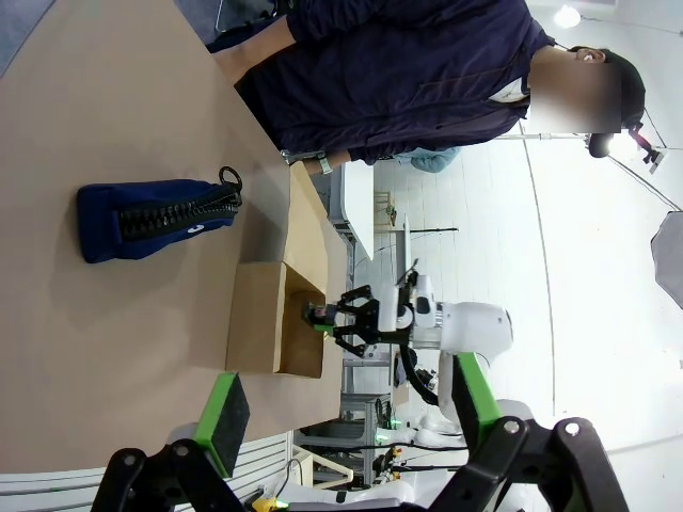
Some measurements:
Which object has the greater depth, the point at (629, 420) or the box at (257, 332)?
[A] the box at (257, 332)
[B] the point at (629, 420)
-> [B]
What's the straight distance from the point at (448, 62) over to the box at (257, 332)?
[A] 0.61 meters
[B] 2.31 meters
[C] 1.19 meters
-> [A]
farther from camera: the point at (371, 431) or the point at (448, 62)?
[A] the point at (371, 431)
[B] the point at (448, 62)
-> [A]
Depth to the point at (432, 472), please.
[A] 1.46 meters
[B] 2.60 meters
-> [B]
